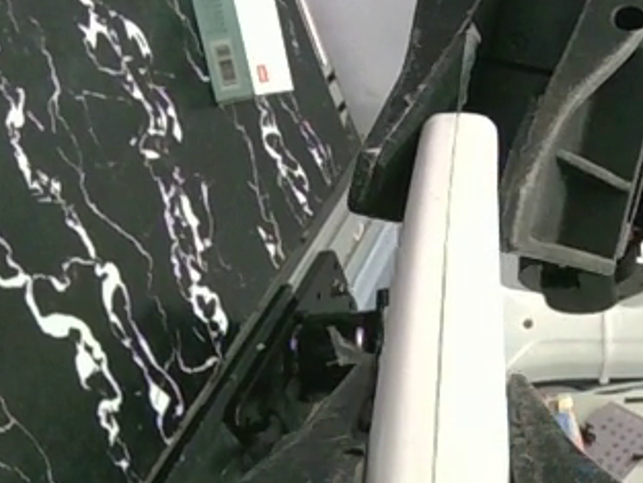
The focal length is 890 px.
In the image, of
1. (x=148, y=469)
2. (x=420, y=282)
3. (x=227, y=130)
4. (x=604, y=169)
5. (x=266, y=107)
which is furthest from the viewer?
(x=266, y=107)

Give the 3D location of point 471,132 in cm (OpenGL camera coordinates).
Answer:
(3.0, 2.1, -17.2)

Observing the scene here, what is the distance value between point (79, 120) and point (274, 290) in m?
0.210

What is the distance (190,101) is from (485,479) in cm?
52.3

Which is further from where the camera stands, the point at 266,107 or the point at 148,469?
the point at 266,107

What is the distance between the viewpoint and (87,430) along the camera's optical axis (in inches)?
18.65

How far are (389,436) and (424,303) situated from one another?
0.087 feet

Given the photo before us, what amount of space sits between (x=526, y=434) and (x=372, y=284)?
70.6cm

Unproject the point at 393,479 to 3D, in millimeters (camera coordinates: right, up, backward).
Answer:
(8, -25, -94)

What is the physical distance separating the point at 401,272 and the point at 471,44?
0.314 ft

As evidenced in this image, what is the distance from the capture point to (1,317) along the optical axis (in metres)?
0.436

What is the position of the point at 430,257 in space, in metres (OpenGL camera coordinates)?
(0.017, -0.002, -0.132)

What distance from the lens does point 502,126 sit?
0.238m

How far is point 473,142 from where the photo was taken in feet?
0.553

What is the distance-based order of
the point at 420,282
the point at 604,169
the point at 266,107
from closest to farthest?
the point at 420,282, the point at 604,169, the point at 266,107

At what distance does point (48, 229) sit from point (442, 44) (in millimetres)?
311

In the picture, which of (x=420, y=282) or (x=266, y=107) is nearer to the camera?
(x=420, y=282)

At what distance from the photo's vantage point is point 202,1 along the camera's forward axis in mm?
604

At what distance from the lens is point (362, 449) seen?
0.355 feet

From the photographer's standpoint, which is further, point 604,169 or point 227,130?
point 227,130

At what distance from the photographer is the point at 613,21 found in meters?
0.209

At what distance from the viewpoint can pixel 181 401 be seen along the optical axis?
54.6 centimetres

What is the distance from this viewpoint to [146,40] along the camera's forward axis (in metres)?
0.561
